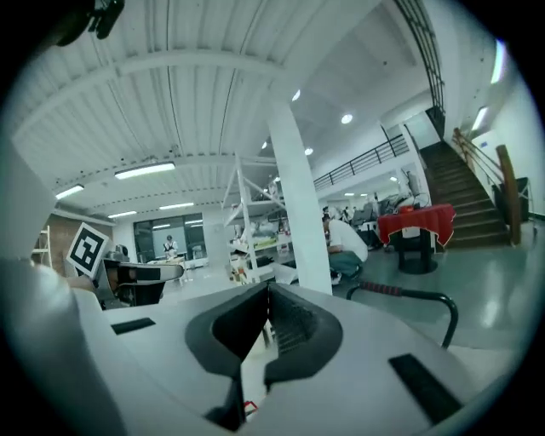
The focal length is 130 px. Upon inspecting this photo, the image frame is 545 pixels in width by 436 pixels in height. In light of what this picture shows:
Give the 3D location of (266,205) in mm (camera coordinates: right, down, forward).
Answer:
(-42, -166, 1380)

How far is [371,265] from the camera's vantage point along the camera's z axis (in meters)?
1.68

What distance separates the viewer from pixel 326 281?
113.5 cm

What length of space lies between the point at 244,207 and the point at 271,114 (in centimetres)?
120.4

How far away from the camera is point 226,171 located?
3249mm

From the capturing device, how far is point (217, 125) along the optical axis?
5.552ft

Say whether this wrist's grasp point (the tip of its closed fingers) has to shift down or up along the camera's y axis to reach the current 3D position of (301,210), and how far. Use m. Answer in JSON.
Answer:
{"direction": "up", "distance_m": 0.148}

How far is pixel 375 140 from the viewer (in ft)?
14.50

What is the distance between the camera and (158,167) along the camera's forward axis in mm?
1688

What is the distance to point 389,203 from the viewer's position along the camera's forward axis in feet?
4.75

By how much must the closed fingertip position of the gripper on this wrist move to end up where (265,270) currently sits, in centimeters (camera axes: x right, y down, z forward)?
(-4.0, 44.4, 114.6)

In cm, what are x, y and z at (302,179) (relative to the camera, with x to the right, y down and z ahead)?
(31.5, -40.3, 118.8)

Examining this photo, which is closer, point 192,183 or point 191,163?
point 191,163

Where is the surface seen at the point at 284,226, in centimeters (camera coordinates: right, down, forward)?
(16.5, 6.5, 142.1)

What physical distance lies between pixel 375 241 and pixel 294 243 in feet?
7.97

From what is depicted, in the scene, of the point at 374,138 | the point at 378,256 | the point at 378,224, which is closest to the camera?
the point at 378,224

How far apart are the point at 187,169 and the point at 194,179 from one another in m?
0.55

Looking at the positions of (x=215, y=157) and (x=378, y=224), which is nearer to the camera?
(x=378, y=224)

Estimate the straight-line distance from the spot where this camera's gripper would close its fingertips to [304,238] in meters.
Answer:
1.10

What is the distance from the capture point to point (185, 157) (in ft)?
7.12

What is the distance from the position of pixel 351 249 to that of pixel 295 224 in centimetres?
90.4

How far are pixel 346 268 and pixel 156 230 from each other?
6.35m

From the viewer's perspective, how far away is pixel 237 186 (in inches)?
68.69

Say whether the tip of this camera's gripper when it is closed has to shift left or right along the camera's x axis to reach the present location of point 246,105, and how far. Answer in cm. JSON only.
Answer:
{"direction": "left", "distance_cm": 32.2}

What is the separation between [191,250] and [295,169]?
5487mm

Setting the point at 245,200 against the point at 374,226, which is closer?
the point at 245,200

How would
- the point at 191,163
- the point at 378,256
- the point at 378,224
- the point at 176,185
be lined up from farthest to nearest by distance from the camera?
the point at 176,185 → the point at 191,163 → the point at 378,256 → the point at 378,224
